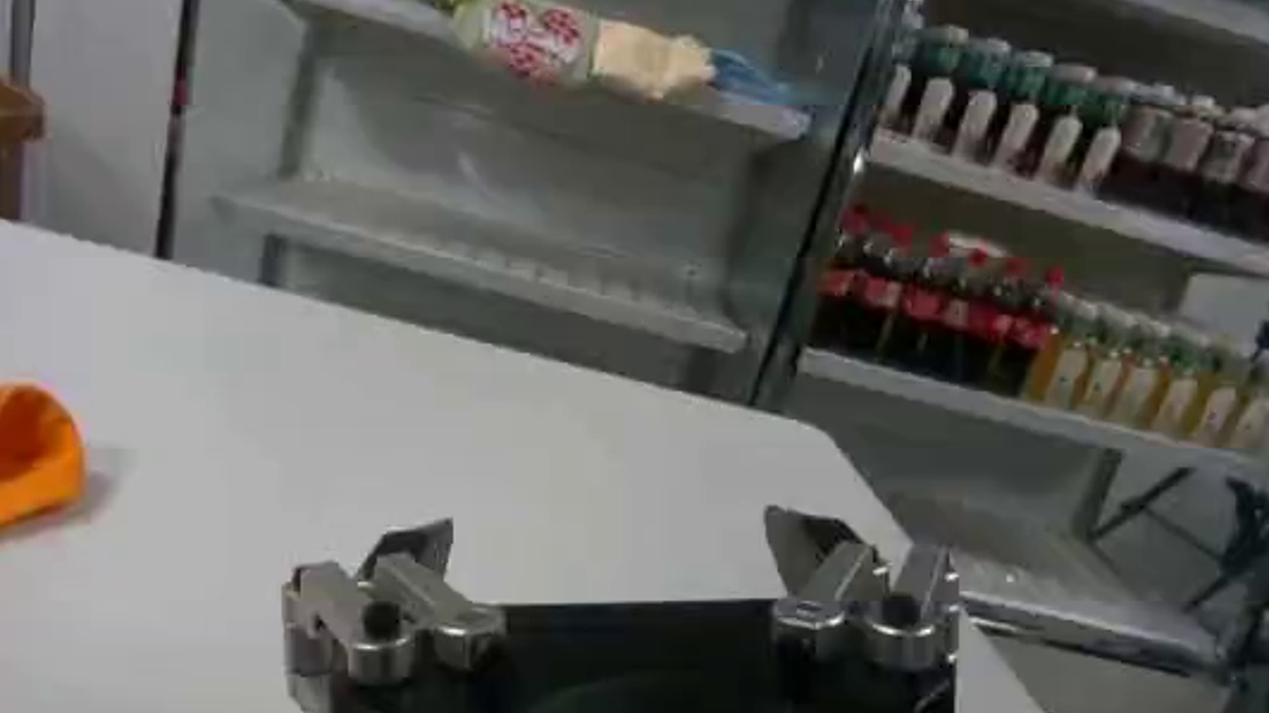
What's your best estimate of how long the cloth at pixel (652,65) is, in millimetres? around 186 mm
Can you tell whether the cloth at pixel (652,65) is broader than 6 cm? yes
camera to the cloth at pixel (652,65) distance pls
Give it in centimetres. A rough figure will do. around 122 cm
